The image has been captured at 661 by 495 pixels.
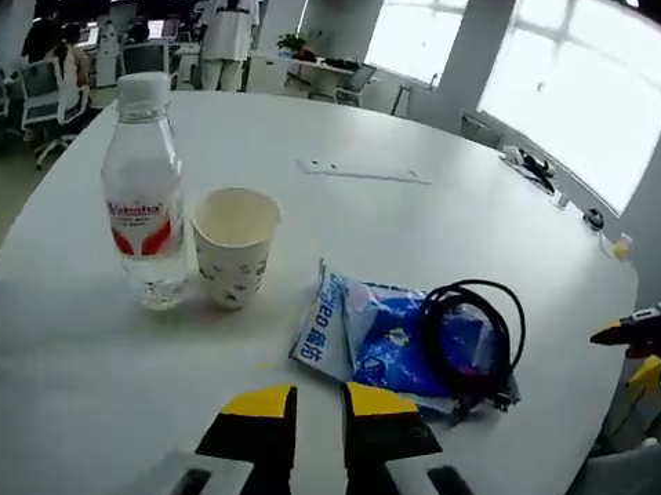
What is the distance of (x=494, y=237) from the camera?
0.493m

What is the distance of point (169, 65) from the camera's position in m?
1.816

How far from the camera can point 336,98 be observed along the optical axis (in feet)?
9.449

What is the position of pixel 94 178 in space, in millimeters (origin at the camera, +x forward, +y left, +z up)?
(312, 342, 105)

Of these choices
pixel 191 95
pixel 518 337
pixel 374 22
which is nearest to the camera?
pixel 518 337

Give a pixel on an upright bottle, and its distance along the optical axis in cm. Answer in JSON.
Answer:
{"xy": [142, 199], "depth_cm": 13.9}

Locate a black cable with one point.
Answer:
[471, 339]

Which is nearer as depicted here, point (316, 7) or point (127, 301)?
point (127, 301)

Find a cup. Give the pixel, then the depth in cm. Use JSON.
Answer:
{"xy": [232, 246], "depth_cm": 17.4}

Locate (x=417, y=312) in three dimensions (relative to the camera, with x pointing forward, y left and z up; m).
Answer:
(0.252, -0.079, -0.058)

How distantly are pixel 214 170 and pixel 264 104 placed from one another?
0.473 m

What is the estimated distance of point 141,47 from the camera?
4.982 feet

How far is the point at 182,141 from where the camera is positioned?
0.453m

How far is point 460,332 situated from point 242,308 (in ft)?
0.640

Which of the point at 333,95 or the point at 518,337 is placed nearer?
the point at 518,337

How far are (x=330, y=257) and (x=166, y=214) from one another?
0.634ft

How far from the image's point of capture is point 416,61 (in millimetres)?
3141

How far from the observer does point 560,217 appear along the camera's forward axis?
901 millimetres

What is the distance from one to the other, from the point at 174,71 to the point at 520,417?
3.084 m

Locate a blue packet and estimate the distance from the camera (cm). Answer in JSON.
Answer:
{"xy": [388, 339], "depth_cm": 22.6}

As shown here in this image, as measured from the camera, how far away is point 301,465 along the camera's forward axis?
0.494ft
